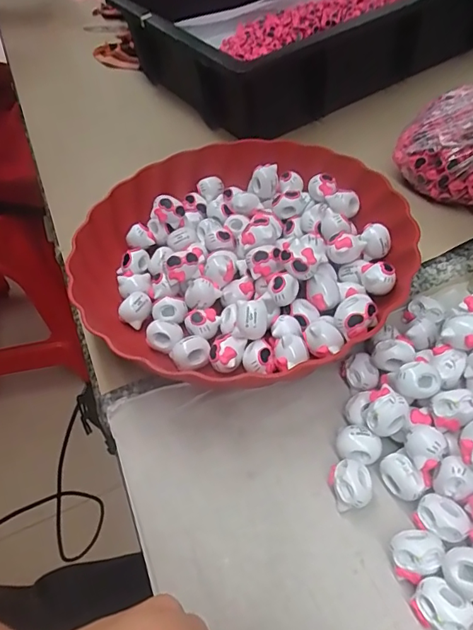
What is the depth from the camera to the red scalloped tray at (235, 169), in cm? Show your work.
Edge pixels: (66, 264), (421, 264)
Physical span across the view: about 27.3 cm
Span in pixels = 421 - 66 = 355 px
Focal length: about 480 px
Distance = focal length * physical span / span in pixels = 480 * 27.3 / 355 = 36.9 cm
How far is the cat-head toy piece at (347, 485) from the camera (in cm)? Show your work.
Edge pixels: (345, 458), (344, 512)
Physical span across the view: about 3.0 cm
Span in pixels = sqrt((345 - 344)^2 + (512 - 458)^2) = 54 px
Distance = focal length * physical span / span in pixels = 480 * 3.0 / 54 = 26.7 cm
